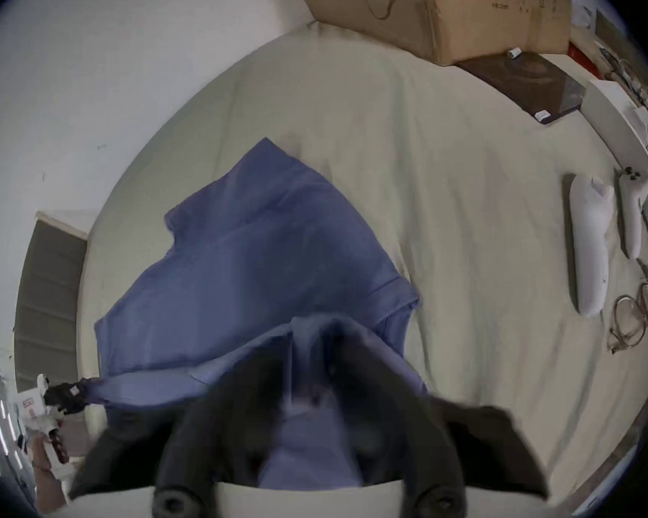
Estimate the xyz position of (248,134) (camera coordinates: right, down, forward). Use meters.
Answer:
(-0.114, -0.191, 0.287)

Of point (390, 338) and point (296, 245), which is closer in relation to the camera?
point (390, 338)

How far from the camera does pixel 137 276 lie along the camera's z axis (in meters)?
0.306

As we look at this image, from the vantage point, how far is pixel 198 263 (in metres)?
0.235

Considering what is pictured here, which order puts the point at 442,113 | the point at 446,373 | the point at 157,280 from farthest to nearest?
1. the point at 157,280
2. the point at 442,113
3. the point at 446,373

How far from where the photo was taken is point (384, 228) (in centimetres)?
17.8

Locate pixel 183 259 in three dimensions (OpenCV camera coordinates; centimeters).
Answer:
(-18.2, 0.2, 24.4)

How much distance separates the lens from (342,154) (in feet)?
0.700

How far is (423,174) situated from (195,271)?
0.269 m

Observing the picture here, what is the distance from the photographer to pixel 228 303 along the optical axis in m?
0.208

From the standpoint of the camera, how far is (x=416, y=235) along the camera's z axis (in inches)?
6.59

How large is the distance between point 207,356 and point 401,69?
1.471 ft

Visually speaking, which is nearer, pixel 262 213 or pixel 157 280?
pixel 262 213

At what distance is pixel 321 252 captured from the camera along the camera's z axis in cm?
18.9

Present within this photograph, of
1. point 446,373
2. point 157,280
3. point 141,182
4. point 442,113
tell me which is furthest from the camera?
point 141,182

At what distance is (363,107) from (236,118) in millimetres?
236

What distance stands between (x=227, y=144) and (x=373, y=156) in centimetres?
24.4

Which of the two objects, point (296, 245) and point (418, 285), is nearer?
point (418, 285)

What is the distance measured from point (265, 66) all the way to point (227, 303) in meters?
0.533

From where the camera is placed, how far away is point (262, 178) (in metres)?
0.226

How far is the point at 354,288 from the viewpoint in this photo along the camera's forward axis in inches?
6.69

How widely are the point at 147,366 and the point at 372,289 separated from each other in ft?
1.083

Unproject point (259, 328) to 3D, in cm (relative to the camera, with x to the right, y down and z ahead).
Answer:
(-5.9, 6.5, 19.1)
